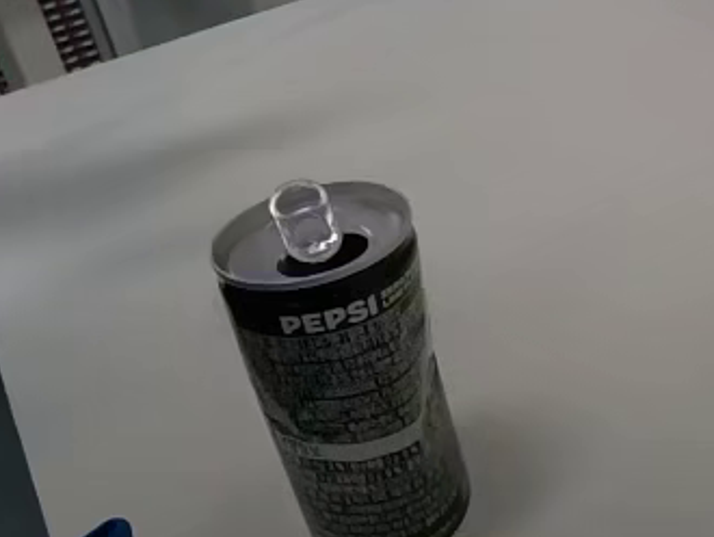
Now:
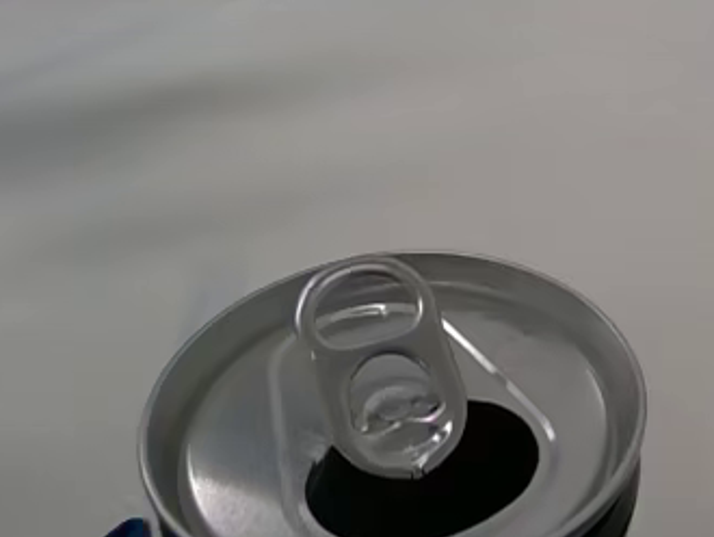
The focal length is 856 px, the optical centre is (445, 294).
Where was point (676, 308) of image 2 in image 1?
[547, 248]
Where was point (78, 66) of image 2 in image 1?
[118, 131]
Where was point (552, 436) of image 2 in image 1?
[372, 239]
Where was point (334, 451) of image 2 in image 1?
[289, 255]
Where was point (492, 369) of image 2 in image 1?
[353, 222]
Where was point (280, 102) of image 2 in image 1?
[276, 143]
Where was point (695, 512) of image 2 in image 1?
[541, 356]
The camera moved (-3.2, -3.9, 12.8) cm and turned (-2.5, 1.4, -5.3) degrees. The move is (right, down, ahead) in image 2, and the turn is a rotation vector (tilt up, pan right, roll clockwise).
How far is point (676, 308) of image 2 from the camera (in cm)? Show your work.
Match in image 1: (547, 248)
Lens distortion: small
Without the rotation = (547, 248) rotated by (2.5, -1.4, 5.3) degrees = (532, 219)
Shift in x = 532 - 676 = -144 px
Pixels from centre = 532 - 445 = 87 px
Depth = (focal length · move right - pixels from centre · move ahead) / shift = (856 · (-3.2) - 87 · 12.8) / (-144) = (-2739.2 - 1113.6) / (-144) = -3852.8 / (-144) = 26.8 cm
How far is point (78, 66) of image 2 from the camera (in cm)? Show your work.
Match in image 1: (118, 131)
Lens distortion: small
Without the rotation = (118, 131) rotated by (2.5, -1.4, 5.3) degrees = (109, 59)
Shift in x = 109 - 78 = 31 px
Pixels from centre = 109 - 445 = -336 px
Depth = (focal length · move right - pixels from centre · move ahead) / shift = (856 · (-3.2) - (-336) · 12.8) / 31 = (-2739.2 - (-4300.8)) / 31 = 1561.6 / 31 = 50.4 cm
